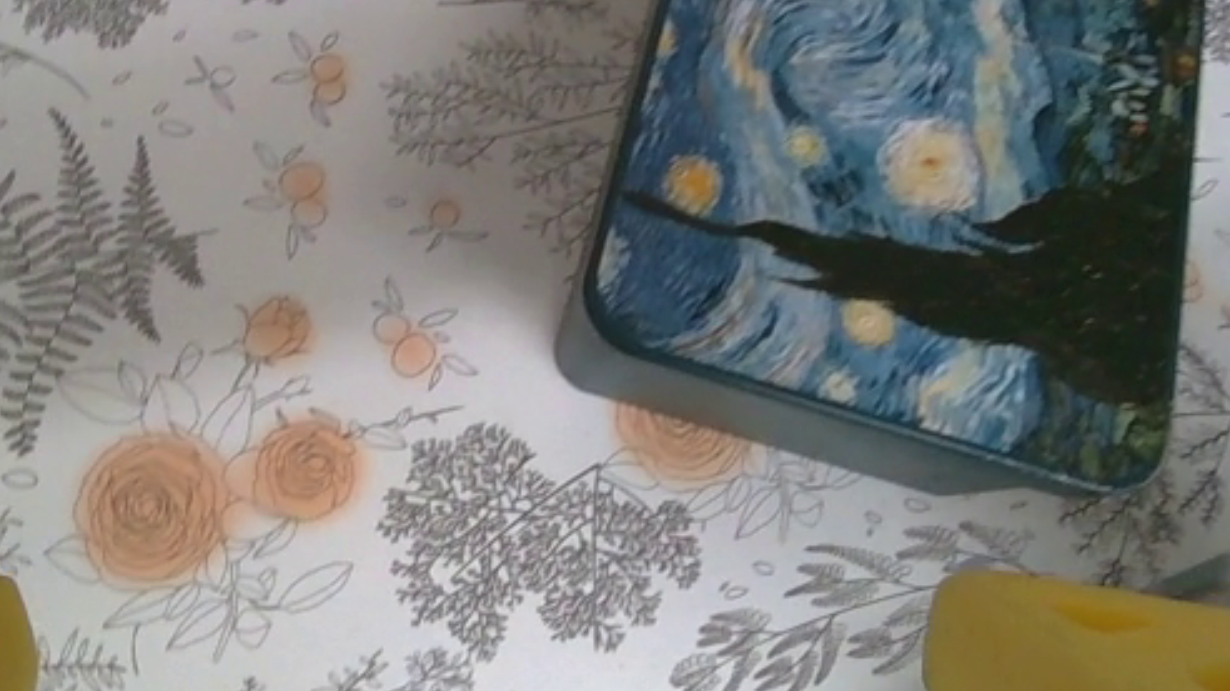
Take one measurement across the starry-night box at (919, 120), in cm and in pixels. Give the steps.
Actual size ~ 12.7 cm
Opposite edges: (646, 47), (1188, 192)
Apparent size = sqrt((1188 - 646)**2 + (192 - 47)**2) = 561 px
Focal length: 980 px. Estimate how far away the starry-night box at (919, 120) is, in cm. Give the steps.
Depth = focal length * actual size / apparent size = 980 * 12.7 / 561 = 22.2 cm
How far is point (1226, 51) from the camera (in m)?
0.317
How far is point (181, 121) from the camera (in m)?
0.290
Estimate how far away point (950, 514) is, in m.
0.271
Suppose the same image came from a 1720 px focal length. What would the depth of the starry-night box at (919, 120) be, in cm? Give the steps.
Depth = focal length * actual size / apparent size = 1720 * 12.7 / 561 = 38.9 cm
